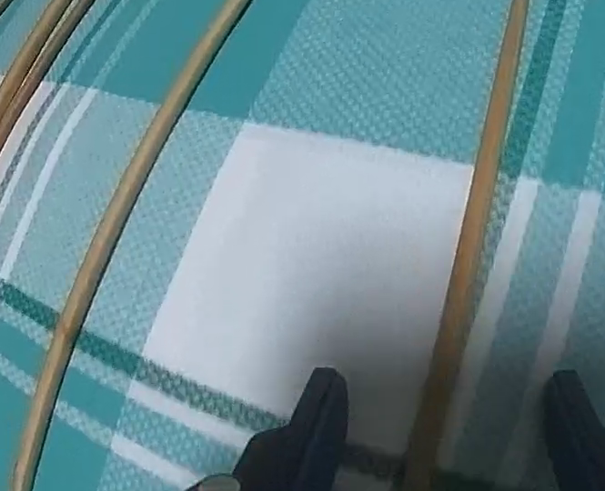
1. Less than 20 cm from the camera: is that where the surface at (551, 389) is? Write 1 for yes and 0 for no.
1
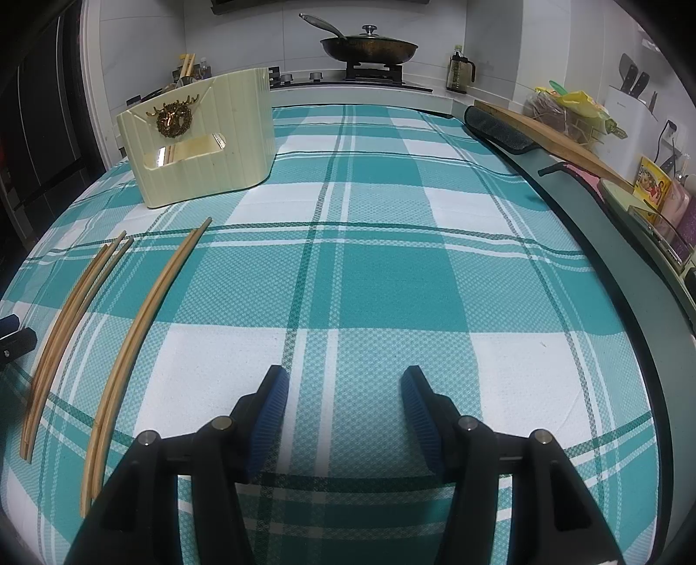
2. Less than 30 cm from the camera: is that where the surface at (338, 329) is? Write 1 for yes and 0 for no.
1
